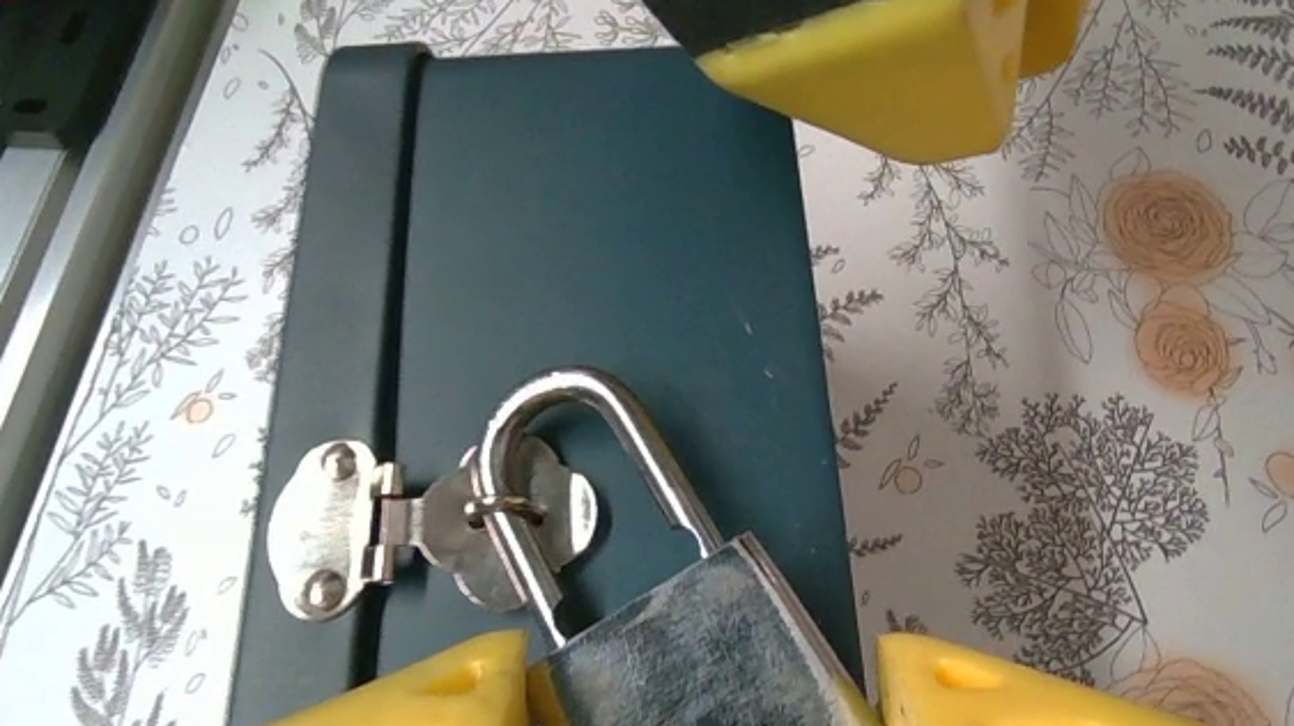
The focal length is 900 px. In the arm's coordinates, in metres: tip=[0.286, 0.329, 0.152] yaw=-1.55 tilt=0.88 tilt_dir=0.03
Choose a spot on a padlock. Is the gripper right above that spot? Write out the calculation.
Padlock: at (702, 717)
Where the gripper would land: (707, 678)
Gap right in the picture ≈ -0.001 m
Gap up in the picture ≈ -0.004 m
Picture right, in the arm's axes = (cos(yaw), sin(yaw)) = (cos(-1.55), sin(-1.55)) = (0.021, -1.000)
Picture up, in the arm's axes = (-sin(yaw), cos(yaw)) = (1.000, 0.021)
Move = gap right × picture right + gap up × picture up = -0.001 × (0.021, -1.000) + (-0.004) × (1.000, 0.021) = (-0.004, 0.001) m
Target = tip + move = (0.286, 0.329) + (-0.004, 0.001) = (0.282, 0.330) m
Length of the move = √((-0.004)² + 0.001²) = 0.004 m
Lined up (within 0.02 m)? 0.004 < 0.02, so yes
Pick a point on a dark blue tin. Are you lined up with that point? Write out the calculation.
Dark blue tin: at (578, 226)
Where the gripper would land: (707, 678)
Gap right in the picture ≈ -0.019 m
Gap up in the picture ≈ 0.064 m
Picture right, in the arm's axes = (cos(yaw), sin(yaw)) = (cos(-1.55), sin(-1.55)) = (0.021, -1.000)
Picture up, in the arm's axes = (-sin(yaw), cos(yaw)) = (1.000, 0.021)
Move = gap right × picture right + gap up × picture up = -0.019 × (0.021, -1.000) + 0.064 × (1.000, 0.021) = (0.064, 0.020) m
Target = tip + move = (0.286, 0.329) + (0.064, 0.020) = (0.350, 0.349) m
Length of the move = √(0.064² + 0.020²) = 0.067 m
Lined up (within 0.02 m)? 0.067 ≥ 0.02, so no
